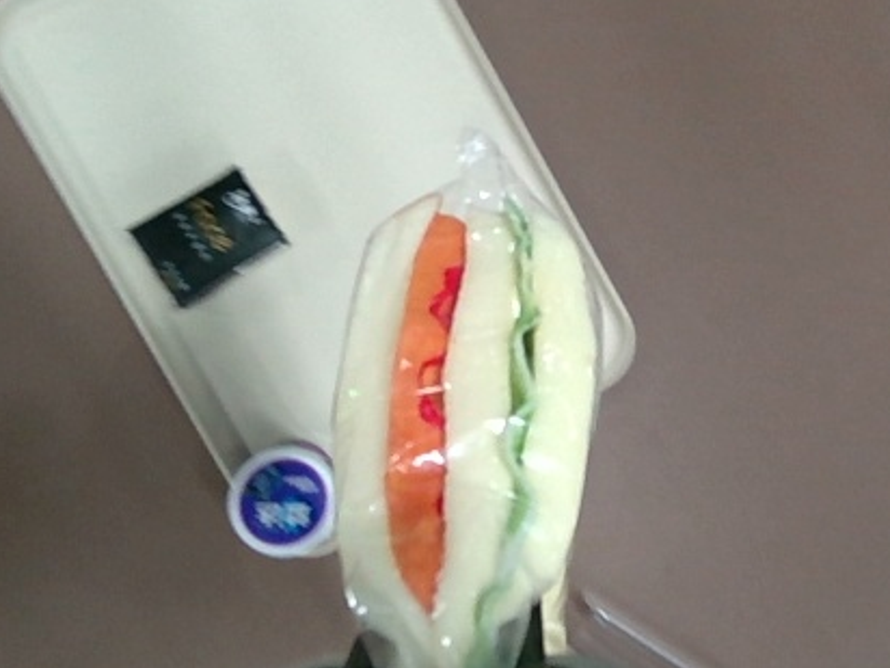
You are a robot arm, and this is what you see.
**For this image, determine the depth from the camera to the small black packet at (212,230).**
roughly 48.1 cm

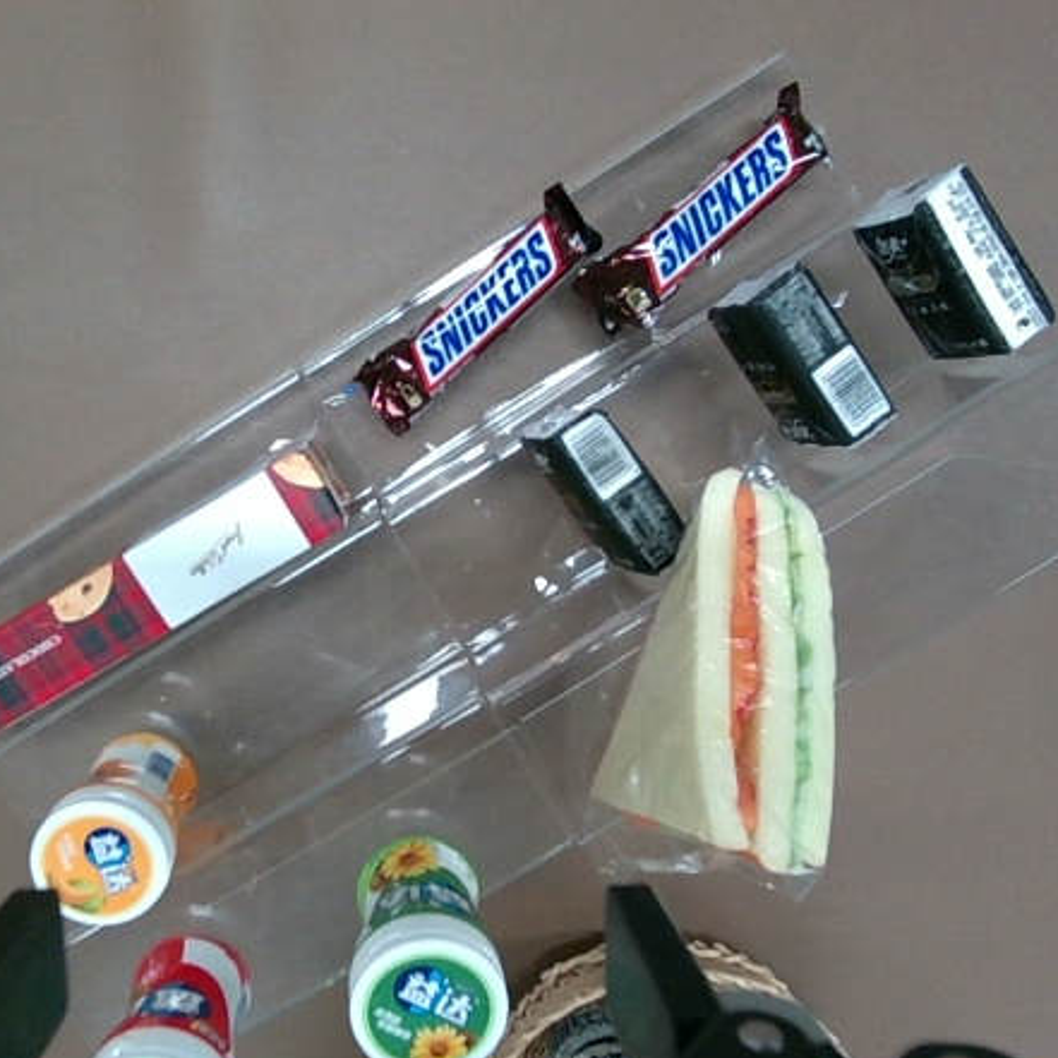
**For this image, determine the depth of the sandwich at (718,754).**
roughly 29.1 cm

